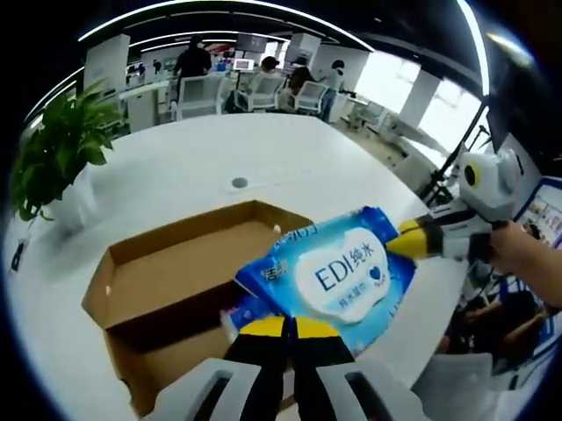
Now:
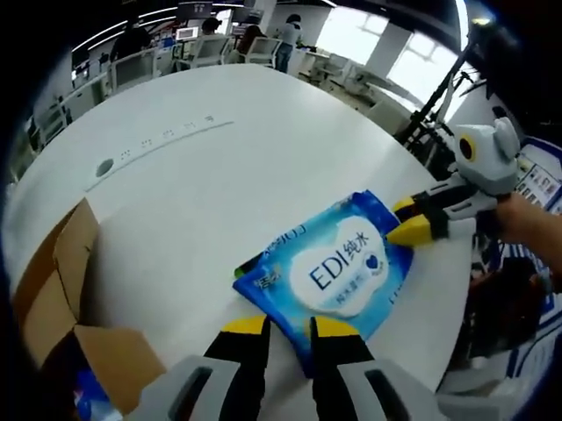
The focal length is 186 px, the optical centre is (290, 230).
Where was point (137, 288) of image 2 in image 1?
hidden
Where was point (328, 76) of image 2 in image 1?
[366, 123]
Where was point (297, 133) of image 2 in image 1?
[358, 191]
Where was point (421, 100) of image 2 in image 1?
[447, 149]
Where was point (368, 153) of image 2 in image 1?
[397, 206]
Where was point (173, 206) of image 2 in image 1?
hidden
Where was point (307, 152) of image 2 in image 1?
[364, 204]
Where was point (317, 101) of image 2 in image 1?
[366, 164]
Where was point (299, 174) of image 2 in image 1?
hidden
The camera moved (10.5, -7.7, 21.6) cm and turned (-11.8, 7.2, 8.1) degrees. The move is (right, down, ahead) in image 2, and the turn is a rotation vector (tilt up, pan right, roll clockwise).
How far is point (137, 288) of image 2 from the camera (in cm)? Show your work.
In image 1: hidden, so can't triangulate
Depth ≈ 12.8 cm
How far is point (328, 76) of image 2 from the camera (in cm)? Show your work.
In image 1: (366, 123)
Lens distortion: too large to triangulate
Depth ≈ 309.7 cm
